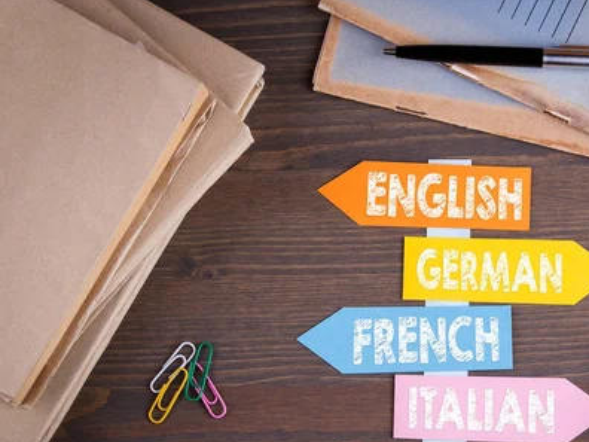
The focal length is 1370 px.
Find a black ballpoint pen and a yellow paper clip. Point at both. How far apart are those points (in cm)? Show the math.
Black ballpoint pen: pixel (530, 57), depth ~ 65.1 cm
Yellow paper clip: pixel (173, 399), depth ~ 65.0 cm
Offset across the image ~ 23.5 cm
Depth offset = 65.1 - 65.0 = 0.1 cm
Straight-line distance = sqrt(offset across the image**2 + depth offset**2) = sqrt(23.5**2 + 0.1**2) = 23.5 cm
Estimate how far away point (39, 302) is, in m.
0.605
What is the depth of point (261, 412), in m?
0.652
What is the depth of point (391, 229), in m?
0.659
